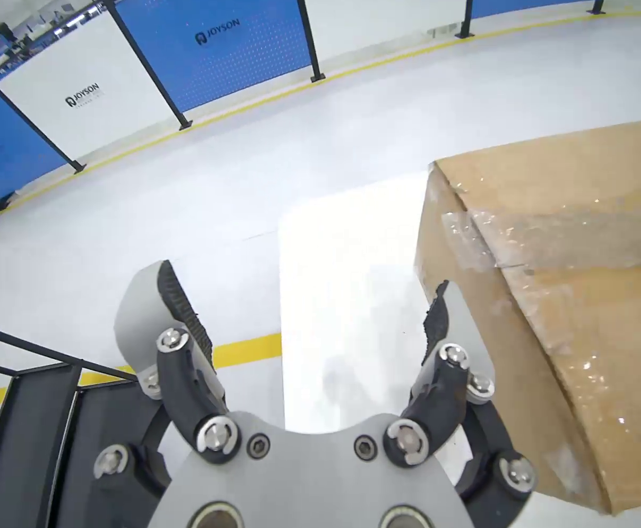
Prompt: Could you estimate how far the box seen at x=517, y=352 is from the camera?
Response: Around 0.154m.

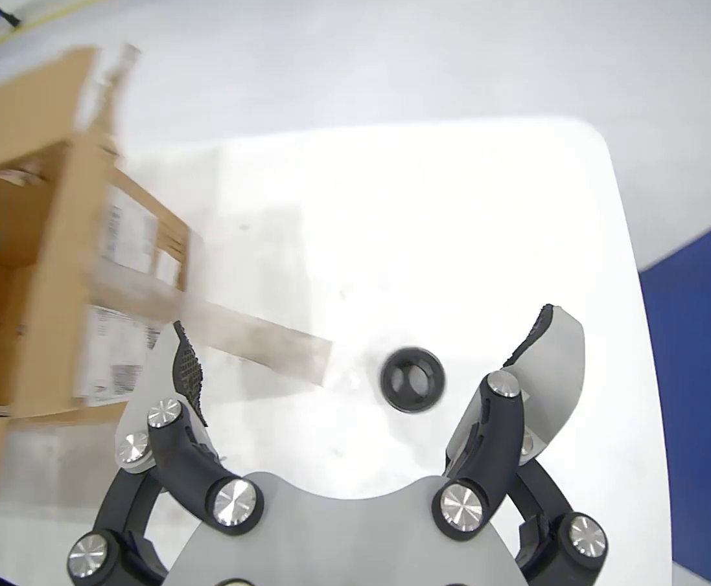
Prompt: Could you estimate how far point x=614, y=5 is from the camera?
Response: Around 1.336m.

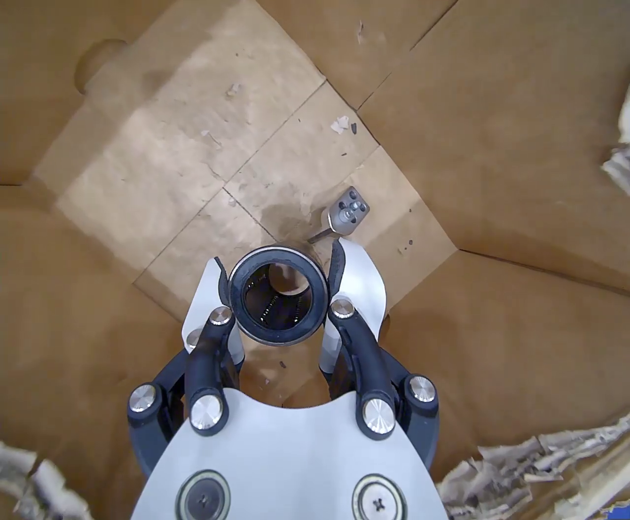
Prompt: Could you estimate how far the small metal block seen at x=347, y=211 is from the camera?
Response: Around 0.171m.

